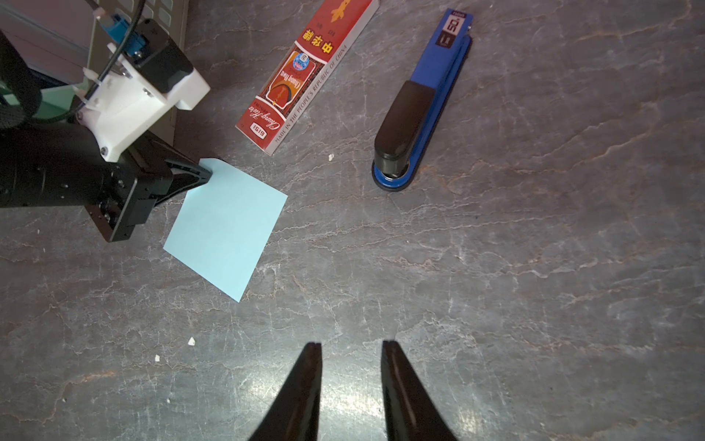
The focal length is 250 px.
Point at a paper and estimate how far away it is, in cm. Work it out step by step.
Position in the image: (228, 215)
Opposite edges: (200, 274), (246, 173)
Size in the image = sqrt((246 - 200)**2 + (274 - 173)**2) = 111 px
Physical size ~ 11.9 cm
Depth = focal length * physical size / size in the image = 250 * 11.9 / 111 = 26.8 cm
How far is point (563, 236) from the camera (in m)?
0.21
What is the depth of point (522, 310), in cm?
20.7
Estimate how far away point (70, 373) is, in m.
0.30
